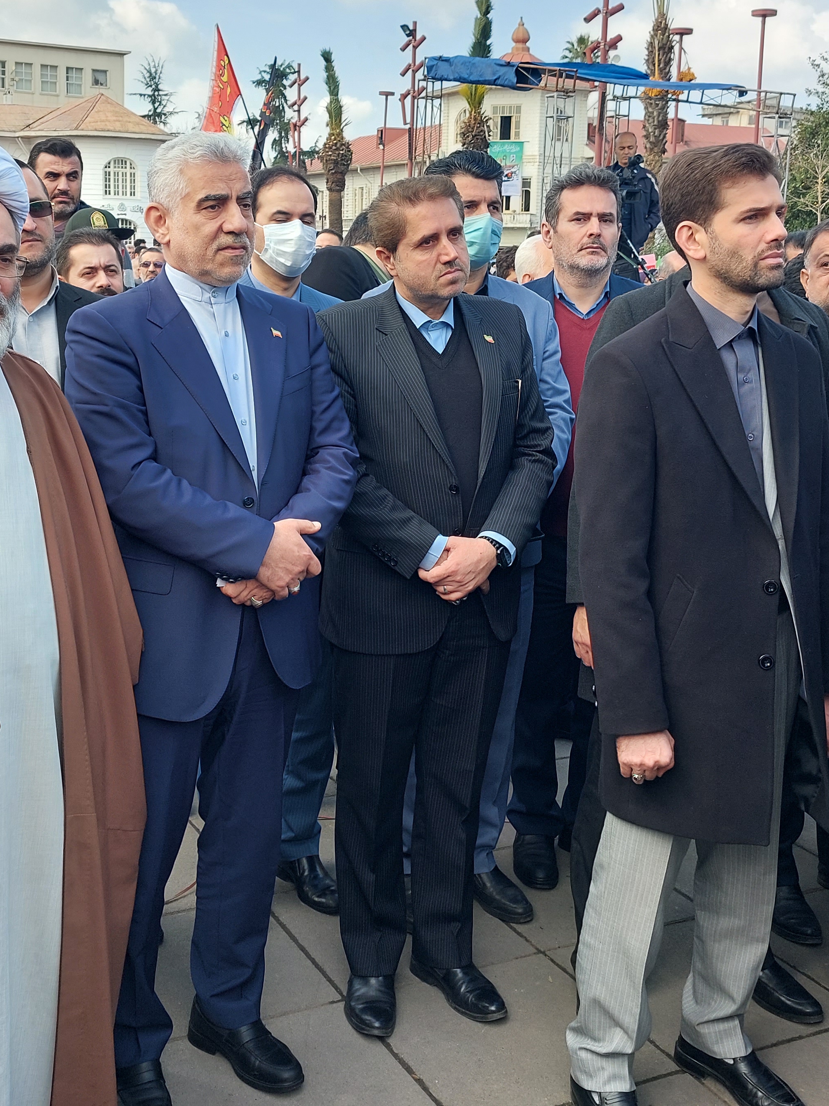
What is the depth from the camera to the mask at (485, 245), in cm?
293.0
